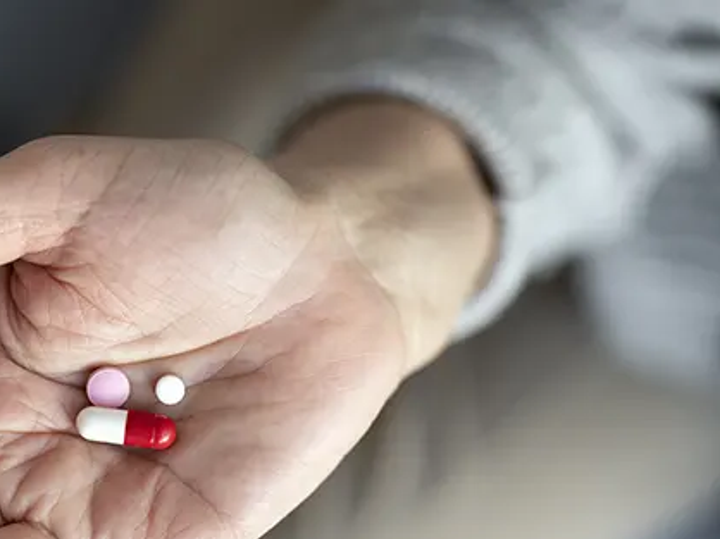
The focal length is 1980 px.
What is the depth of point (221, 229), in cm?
40.9
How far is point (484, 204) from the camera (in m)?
0.471
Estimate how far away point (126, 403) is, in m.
0.419
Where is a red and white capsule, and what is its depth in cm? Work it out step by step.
Pixel: (126, 427)
Edge pixels: (76, 422), (176, 434)
Size in pixels = sqrt((176 - 76)^2 + (434 - 422)^2) = 101 px
True size ≈ 2.1 cm
Distance = focal length * true size / size in pixels = 1980 * 2.1 / 101 = 41.2 cm
